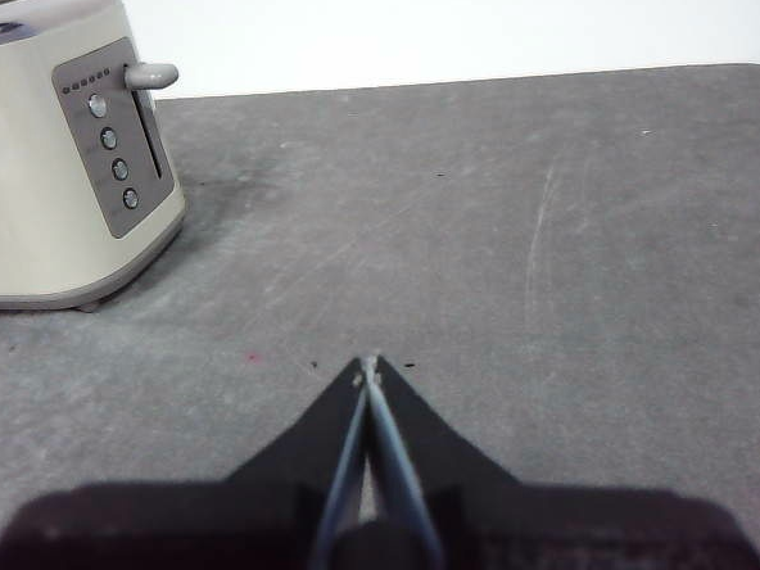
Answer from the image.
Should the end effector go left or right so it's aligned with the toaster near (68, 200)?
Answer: left
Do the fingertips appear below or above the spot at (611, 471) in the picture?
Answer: Above.
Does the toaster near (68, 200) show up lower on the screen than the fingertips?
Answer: No.
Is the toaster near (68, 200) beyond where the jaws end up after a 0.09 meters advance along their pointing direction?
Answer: Yes.
